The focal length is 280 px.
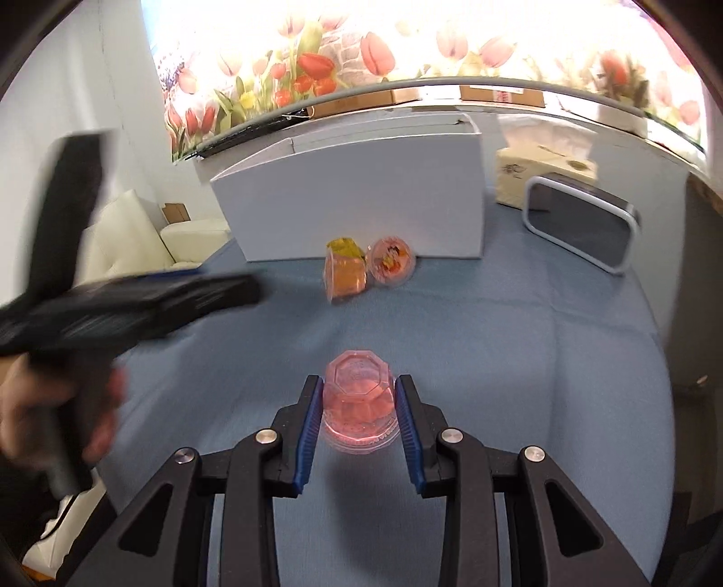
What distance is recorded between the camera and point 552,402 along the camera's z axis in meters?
0.135

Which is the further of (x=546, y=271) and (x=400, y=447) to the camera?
(x=546, y=271)

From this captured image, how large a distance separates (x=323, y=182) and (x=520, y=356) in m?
0.218

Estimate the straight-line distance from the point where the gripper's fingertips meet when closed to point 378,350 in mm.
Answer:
70

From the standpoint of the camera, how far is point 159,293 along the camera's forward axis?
0.094 m

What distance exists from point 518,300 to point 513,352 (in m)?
0.054

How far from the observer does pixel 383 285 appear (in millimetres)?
248

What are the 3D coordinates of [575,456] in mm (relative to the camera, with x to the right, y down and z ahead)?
(126, 83, 106)

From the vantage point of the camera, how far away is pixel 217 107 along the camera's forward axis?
52.0cm

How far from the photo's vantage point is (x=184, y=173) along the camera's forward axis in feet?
2.758

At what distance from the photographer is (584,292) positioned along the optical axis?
185 millimetres

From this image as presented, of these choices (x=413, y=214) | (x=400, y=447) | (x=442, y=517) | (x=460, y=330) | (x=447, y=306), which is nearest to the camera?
(x=442, y=517)

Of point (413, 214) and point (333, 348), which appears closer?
point (333, 348)

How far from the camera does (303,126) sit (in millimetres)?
546

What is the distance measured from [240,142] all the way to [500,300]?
0.777 metres

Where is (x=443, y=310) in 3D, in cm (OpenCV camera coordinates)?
(6.8, -0.1, 21.1)

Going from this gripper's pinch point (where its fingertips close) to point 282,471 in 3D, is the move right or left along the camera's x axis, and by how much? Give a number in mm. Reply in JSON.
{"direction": "left", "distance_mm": 21}

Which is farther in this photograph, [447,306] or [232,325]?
[232,325]

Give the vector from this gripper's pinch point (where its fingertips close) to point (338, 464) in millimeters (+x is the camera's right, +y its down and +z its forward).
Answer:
(-12, 52, 14)

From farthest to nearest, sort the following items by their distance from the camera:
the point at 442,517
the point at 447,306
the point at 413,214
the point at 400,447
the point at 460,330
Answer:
the point at 413,214
the point at 447,306
the point at 460,330
the point at 400,447
the point at 442,517

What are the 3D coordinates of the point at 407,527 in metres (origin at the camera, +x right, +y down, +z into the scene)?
(0.026, 0.111, 0.109)

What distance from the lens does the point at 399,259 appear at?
239mm

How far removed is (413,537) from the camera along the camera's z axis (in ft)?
0.342

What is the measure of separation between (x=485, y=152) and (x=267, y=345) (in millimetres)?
495

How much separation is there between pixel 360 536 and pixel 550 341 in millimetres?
177

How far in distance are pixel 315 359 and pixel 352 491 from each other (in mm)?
101

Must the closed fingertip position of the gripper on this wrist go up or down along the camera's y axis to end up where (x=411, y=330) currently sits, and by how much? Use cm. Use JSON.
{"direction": "up", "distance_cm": 2.2}
